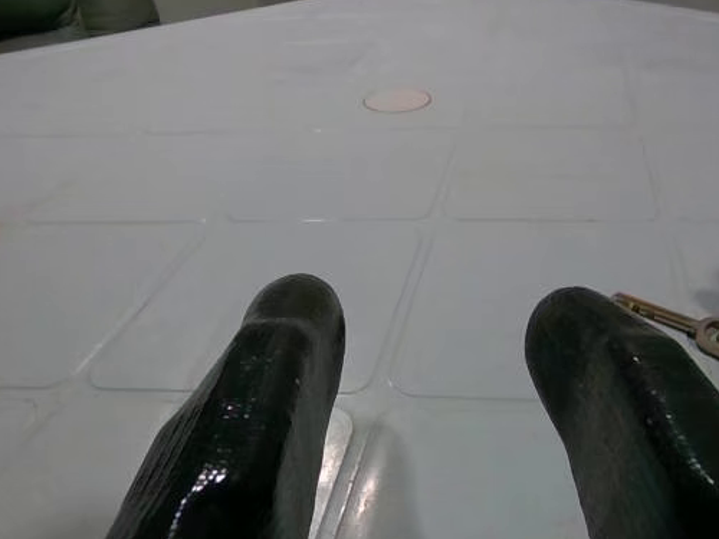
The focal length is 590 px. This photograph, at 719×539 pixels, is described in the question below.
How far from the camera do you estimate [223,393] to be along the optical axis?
6.6 centimetres

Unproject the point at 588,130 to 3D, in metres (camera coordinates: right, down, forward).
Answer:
(0.140, -0.085, 0.345)

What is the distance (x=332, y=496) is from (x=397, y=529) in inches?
0.81

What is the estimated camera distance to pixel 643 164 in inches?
11.91

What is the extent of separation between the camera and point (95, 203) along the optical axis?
0.321 meters

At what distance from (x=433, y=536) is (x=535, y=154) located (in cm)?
23.4

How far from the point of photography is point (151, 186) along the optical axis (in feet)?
1.090

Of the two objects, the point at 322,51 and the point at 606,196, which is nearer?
the point at 606,196

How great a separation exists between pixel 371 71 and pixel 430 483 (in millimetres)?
381

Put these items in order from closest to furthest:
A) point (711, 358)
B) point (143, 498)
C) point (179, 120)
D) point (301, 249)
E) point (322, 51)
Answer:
1. point (143, 498)
2. point (711, 358)
3. point (301, 249)
4. point (179, 120)
5. point (322, 51)

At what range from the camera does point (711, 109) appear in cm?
35.2

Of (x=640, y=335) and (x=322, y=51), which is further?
(x=322, y=51)

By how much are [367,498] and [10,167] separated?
0.327m

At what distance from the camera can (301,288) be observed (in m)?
0.099

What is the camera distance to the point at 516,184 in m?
0.298

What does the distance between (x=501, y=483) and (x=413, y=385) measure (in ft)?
0.145

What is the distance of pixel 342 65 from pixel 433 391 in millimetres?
373

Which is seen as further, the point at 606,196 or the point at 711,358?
the point at 606,196

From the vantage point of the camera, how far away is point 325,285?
0.105 metres

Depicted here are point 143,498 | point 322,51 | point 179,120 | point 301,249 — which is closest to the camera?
point 143,498

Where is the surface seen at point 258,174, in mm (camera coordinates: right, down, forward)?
(-56, -54, 333)

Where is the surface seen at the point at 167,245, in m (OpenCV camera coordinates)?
(-0.089, -0.012, 0.280)

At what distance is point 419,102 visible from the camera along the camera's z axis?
15.97 inches
